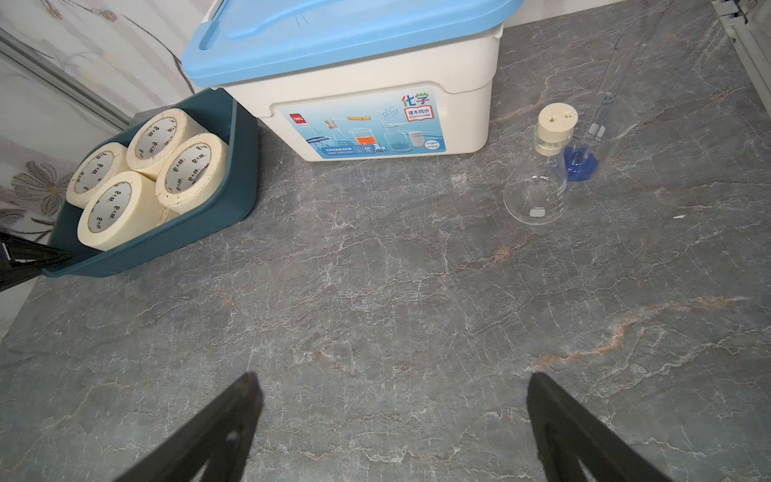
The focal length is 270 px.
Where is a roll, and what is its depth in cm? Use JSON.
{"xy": [172, 126], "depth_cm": 43.6}
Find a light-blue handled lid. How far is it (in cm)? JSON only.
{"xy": [258, 39], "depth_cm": 25.5}
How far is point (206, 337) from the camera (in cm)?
36.6
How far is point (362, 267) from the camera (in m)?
0.330
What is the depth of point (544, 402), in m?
0.091
